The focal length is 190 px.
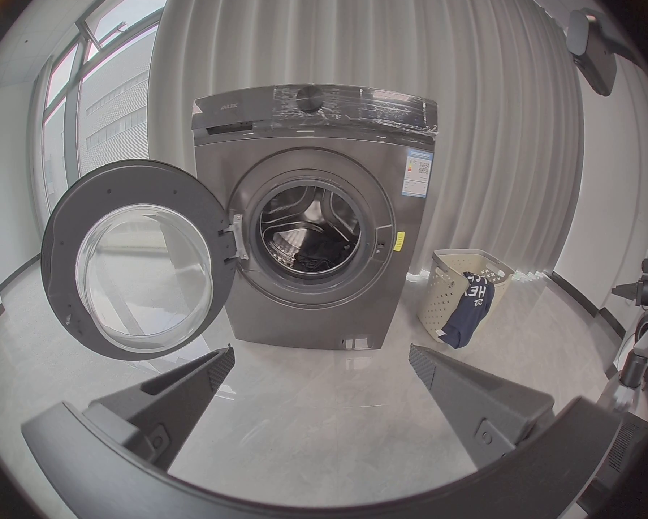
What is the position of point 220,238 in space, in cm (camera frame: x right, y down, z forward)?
(-24.8, -4.9, 41.2)

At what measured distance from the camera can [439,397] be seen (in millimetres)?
66

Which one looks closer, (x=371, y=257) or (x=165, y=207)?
(x=165, y=207)

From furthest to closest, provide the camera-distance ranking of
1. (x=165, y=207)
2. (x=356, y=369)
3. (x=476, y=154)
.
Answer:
1. (x=476, y=154)
2. (x=356, y=369)
3. (x=165, y=207)

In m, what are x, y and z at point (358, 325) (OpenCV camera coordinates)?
(0.118, 0.225, 0.621)

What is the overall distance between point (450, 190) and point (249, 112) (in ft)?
3.633

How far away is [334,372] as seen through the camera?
0.623 m

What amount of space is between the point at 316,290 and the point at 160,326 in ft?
1.387

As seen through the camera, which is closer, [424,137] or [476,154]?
[424,137]

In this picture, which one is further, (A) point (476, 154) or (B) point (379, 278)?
(A) point (476, 154)

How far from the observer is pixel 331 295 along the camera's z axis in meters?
0.568

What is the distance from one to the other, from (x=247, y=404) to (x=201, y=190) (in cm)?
63.4

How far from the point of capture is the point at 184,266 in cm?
32.7

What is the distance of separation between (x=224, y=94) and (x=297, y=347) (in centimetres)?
83.1

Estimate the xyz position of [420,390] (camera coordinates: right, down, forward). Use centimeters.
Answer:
(34.8, 46.9, 54.4)

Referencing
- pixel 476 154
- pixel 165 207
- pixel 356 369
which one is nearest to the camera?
pixel 165 207

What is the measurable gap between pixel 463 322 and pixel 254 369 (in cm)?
77.1

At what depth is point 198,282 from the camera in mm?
337

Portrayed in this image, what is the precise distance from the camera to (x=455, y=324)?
571 mm

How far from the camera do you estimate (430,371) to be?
0.076m

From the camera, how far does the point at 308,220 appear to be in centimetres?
75.4

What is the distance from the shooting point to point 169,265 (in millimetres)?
314

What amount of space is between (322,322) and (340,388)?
0.802 feet
